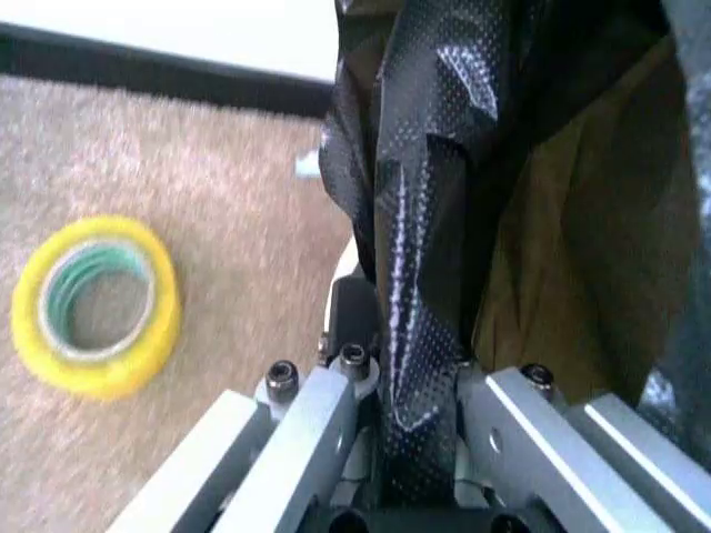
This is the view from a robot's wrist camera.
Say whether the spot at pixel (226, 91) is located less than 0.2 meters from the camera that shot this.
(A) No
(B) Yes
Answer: A
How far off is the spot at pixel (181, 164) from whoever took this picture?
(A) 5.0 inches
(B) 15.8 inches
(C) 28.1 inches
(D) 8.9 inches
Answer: B
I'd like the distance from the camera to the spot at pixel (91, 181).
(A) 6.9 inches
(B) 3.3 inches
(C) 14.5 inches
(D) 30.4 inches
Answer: C
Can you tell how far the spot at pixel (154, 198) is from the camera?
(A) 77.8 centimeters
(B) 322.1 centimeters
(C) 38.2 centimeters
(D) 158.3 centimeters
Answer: C
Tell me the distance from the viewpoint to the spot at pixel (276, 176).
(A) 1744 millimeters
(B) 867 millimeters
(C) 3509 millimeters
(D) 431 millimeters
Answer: D
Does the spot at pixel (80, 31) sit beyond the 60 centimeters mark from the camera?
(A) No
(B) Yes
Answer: A
